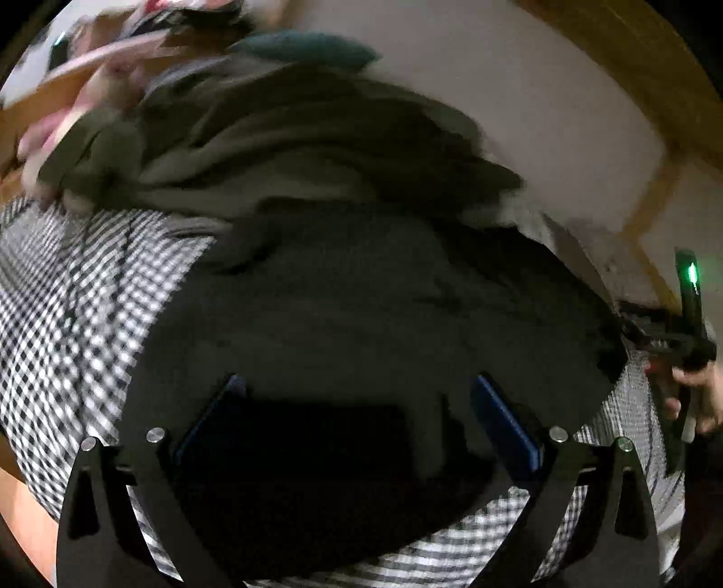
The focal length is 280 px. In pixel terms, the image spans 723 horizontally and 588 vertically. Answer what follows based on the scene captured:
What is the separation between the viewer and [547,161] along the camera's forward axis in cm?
97.3

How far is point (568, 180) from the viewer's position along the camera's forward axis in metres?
0.993

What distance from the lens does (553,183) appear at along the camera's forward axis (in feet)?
3.406
